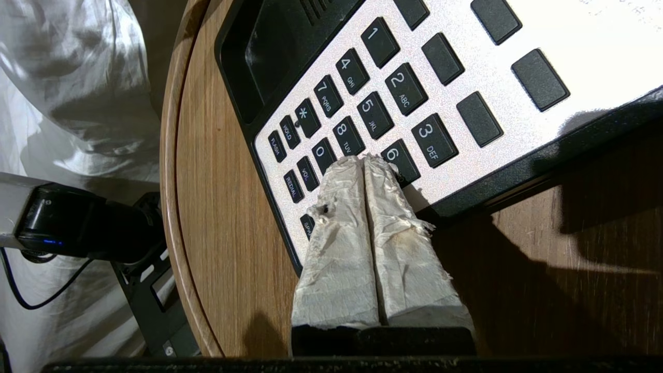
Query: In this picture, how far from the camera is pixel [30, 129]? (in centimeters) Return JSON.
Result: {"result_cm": 58}
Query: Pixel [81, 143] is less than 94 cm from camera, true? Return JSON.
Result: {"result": true}
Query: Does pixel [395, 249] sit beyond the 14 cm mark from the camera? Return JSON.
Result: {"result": false}
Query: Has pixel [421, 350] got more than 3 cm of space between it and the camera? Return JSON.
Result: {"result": true}
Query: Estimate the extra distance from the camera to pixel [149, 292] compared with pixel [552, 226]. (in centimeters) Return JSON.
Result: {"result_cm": 39}
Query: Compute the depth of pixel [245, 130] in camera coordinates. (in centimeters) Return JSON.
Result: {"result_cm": 18}
